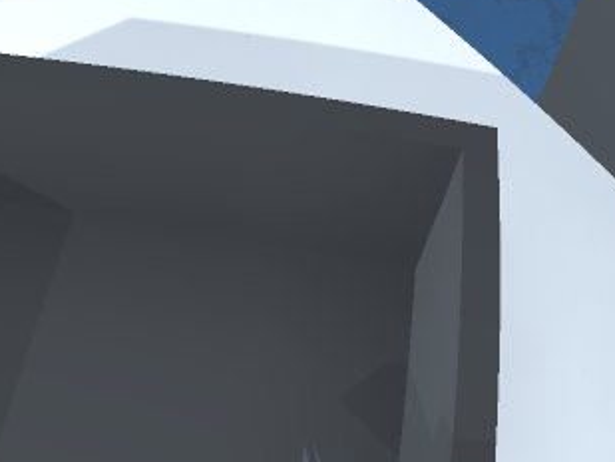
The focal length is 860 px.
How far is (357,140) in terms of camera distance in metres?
0.183

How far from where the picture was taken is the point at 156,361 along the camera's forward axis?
197 mm

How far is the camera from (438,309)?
0.180 meters

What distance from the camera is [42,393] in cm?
18.9

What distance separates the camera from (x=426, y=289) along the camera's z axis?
0.198m

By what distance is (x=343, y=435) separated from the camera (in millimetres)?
192

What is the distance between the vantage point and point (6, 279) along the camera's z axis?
204 millimetres
